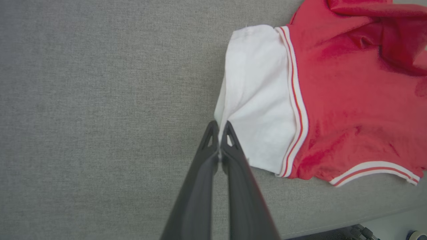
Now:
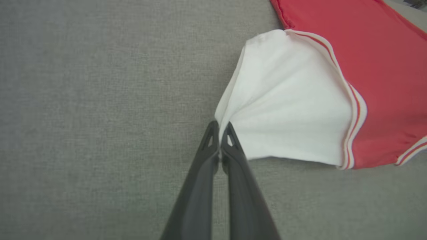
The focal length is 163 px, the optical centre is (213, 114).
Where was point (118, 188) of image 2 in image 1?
[78, 120]
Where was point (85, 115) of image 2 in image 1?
[53, 57]
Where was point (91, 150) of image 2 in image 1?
[56, 86]
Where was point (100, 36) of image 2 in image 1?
out of view
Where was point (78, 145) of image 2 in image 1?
[46, 82]
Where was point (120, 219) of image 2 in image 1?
[79, 145]
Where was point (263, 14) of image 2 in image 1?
out of view
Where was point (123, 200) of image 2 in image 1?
[82, 130]
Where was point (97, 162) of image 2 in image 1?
[61, 97]
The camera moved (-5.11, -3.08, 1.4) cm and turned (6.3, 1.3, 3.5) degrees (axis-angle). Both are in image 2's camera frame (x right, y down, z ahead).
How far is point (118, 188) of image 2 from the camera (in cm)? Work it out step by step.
In image 1: (78, 120)
Lens distortion: small
With the camera's turn undone = (78, 120) rotated by (-6.3, -1.3, -3.5) degrees = (71, 147)
Shift in x = 71 - 118 = -47 px
Pixels from centre = 71 - 213 = -142 px
Depth = (focal length * move right - pixels from centre * move ahead) / shift = (163 * (-5.11) - (-142) * 1.4) / (-47) = (-832.93 - (-198.8)) / (-47) = -634.13 / (-47) = 13.5 cm
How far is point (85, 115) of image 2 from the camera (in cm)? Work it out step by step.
In image 1: (53, 57)
Lens distortion: too large to triangulate
Estimated depth: about 14.0 cm
